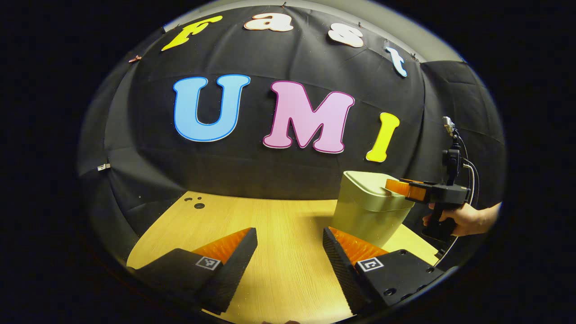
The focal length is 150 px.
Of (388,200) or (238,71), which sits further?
(238,71)

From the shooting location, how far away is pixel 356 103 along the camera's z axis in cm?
51.4

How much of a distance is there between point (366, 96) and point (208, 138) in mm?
697

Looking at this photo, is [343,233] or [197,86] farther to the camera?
[197,86]

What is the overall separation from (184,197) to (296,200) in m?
0.611

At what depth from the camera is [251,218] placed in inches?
22.02

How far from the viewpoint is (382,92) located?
49.2cm

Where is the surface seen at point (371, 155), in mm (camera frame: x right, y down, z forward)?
(395, -60, 612)

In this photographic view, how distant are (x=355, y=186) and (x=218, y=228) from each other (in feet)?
1.642

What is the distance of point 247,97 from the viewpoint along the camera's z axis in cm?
46.3

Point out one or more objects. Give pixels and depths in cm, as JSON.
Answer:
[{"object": "light wooden worktop", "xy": [278, 225], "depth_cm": 53.5}]

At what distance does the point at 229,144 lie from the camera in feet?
1.747

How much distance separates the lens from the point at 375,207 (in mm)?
280

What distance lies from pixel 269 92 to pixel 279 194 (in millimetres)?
511

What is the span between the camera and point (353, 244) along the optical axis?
10.2 cm

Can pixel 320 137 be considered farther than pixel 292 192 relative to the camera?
No

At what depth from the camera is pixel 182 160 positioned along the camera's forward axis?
52.4 cm

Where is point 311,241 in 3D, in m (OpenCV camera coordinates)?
(0.078, 0.307, 0.453)
